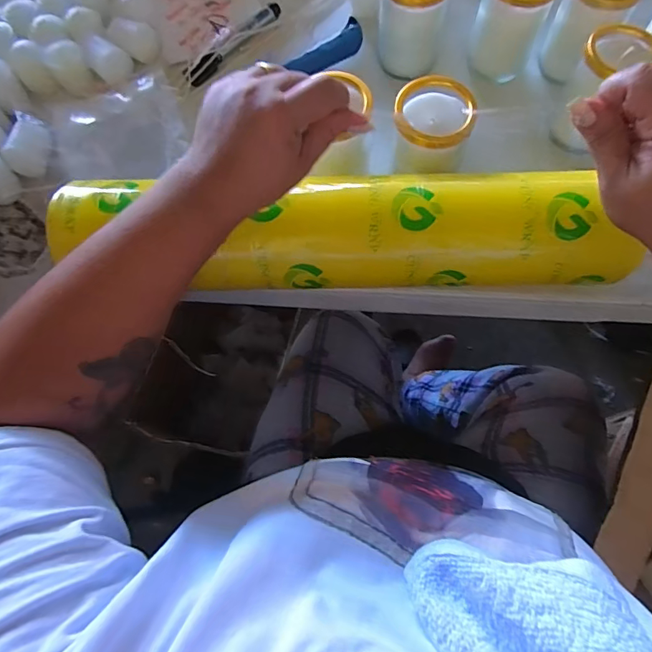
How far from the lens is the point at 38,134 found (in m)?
0.480

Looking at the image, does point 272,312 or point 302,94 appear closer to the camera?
point 302,94

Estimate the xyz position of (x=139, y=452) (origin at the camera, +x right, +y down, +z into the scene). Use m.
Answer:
(-0.447, 0.307, 1.095)

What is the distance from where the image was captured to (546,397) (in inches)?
21.91

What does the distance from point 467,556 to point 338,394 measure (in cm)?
33.6

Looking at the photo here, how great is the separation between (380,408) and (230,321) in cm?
62.9

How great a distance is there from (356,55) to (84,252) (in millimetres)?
401

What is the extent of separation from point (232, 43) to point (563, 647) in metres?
0.608

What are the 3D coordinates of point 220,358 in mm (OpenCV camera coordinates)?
(-253, 80, 1098)

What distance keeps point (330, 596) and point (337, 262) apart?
232 millimetres

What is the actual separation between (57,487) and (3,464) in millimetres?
30

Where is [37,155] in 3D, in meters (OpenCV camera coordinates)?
(-0.298, -0.176, 0.481)

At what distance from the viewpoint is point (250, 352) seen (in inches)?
44.60

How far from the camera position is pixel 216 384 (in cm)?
106.6

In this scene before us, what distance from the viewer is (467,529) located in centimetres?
27.6

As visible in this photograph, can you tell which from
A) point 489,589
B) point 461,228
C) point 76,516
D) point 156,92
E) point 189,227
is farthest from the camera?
point 156,92

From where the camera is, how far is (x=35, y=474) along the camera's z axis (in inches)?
9.93

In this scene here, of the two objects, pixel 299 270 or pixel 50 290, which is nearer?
pixel 50 290

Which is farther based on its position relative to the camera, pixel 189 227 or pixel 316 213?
pixel 316 213

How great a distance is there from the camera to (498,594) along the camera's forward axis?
199 mm

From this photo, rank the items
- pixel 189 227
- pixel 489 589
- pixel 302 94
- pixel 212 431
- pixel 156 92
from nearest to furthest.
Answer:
pixel 489 589
pixel 302 94
pixel 189 227
pixel 156 92
pixel 212 431

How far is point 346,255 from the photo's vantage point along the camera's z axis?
35.7 cm

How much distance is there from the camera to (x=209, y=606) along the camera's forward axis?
0.690 ft
